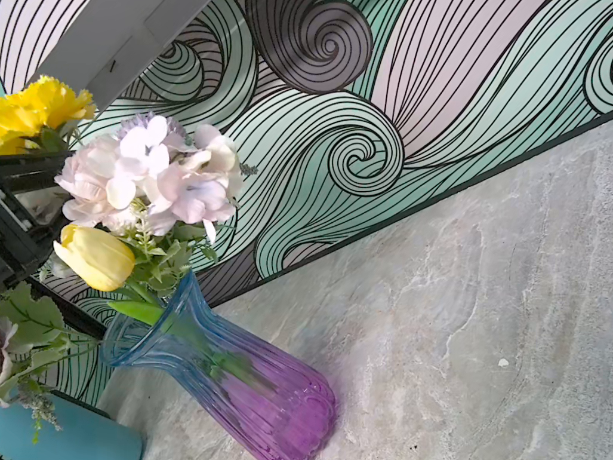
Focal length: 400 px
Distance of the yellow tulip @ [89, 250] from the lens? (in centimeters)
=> 24.0 centimetres
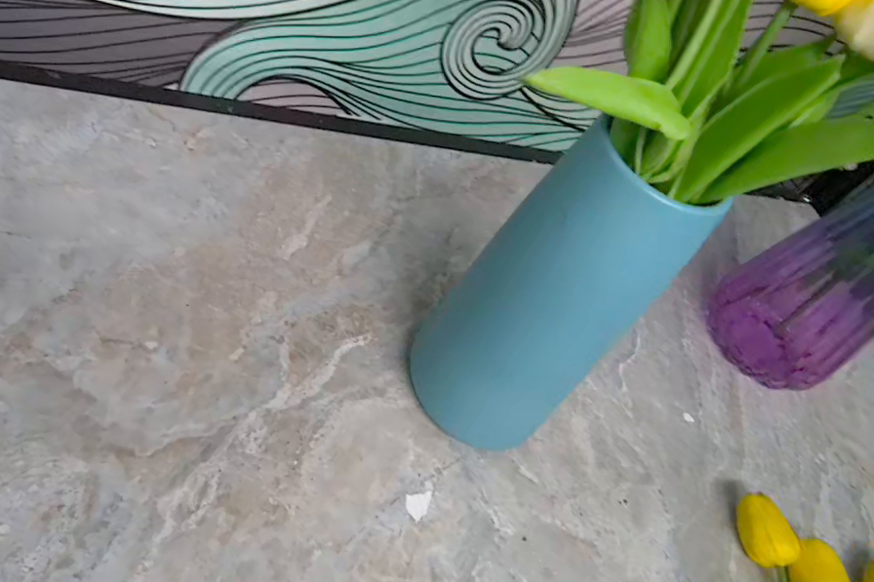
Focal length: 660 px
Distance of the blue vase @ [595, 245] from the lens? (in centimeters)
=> 31.1 centimetres
